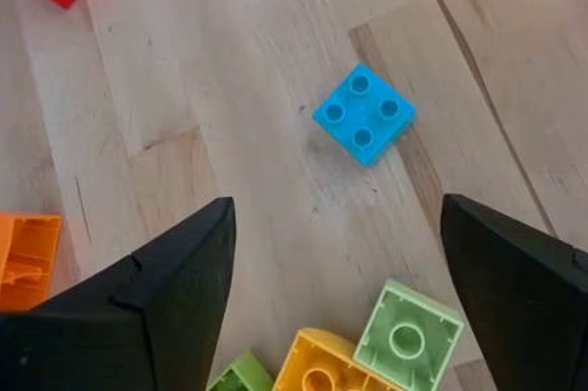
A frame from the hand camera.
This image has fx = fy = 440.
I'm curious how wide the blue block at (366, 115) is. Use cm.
3.3
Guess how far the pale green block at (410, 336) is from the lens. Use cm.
16.8
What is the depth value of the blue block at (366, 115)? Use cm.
18.4
